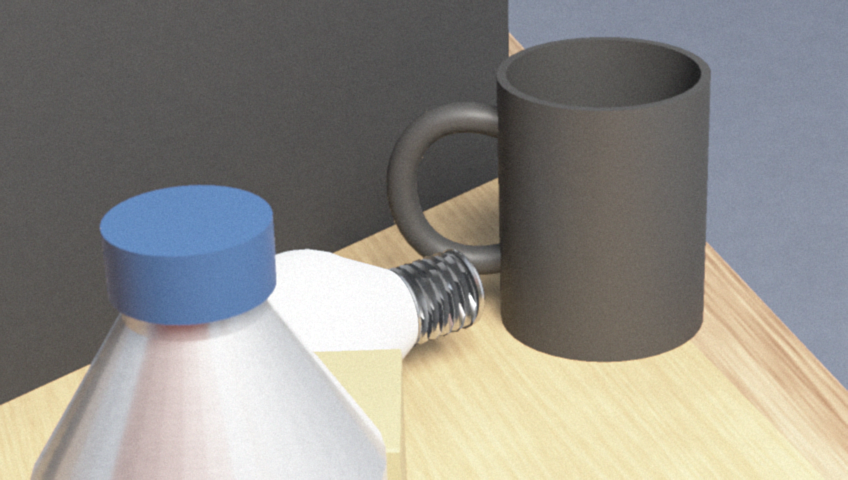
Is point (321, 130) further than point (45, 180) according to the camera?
Yes

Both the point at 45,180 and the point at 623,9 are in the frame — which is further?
the point at 623,9

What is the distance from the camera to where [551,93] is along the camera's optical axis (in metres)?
0.66

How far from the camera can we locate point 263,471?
33.8cm

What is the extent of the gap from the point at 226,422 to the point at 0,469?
0.866 ft

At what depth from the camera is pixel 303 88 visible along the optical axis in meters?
0.68

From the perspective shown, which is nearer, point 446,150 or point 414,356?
point 414,356

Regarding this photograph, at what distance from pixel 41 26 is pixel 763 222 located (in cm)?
230.0

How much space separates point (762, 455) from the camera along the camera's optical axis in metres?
0.57

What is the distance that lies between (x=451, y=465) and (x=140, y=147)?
148 millimetres

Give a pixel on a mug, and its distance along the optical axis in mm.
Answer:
(585, 195), 606 mm

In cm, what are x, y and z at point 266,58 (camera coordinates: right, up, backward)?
(-5.3, 6.1, -66.0)

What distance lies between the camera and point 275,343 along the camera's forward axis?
0.35m

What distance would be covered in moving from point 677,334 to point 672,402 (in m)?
0.04

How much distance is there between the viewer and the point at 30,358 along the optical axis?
0.62m

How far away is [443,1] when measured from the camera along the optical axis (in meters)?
0.72

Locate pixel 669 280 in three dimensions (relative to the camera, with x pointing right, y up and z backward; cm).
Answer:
(7.8, -1.3, -62.4)

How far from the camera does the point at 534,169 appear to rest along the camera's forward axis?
611 millimetres
